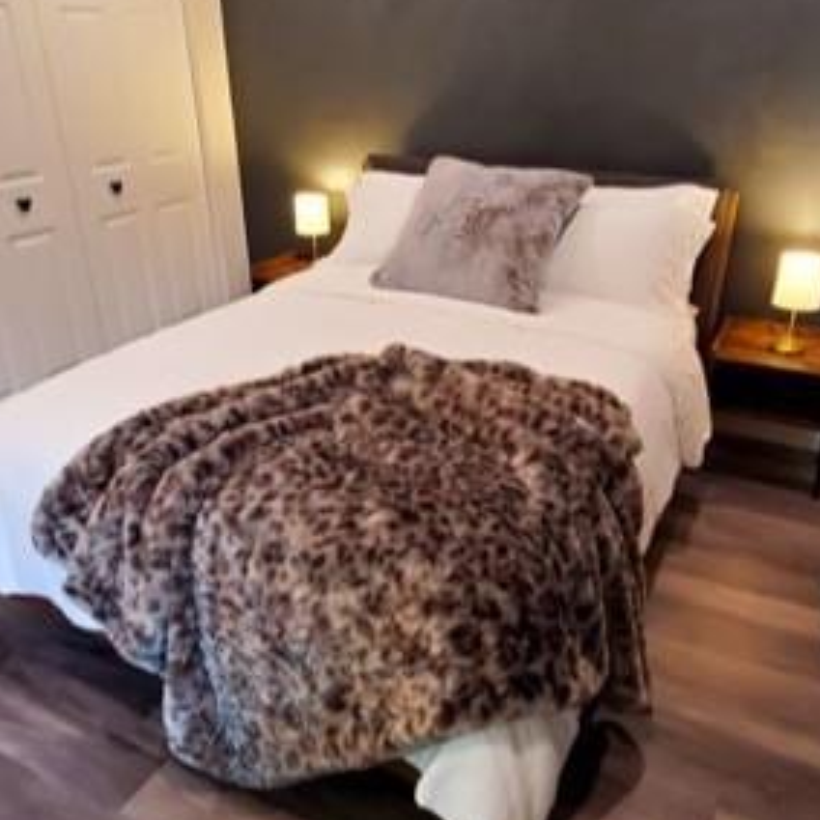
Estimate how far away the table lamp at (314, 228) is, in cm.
340.2
